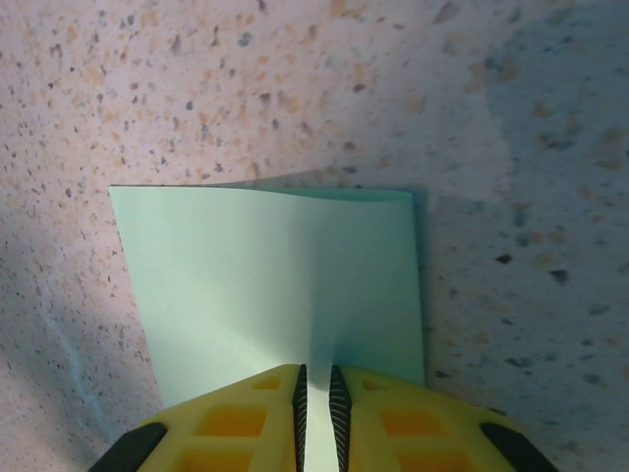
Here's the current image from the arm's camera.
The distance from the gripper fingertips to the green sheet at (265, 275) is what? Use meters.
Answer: approx 0.029 m
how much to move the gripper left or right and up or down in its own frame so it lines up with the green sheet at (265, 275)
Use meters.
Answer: 0.014 m left, 0.023 m up
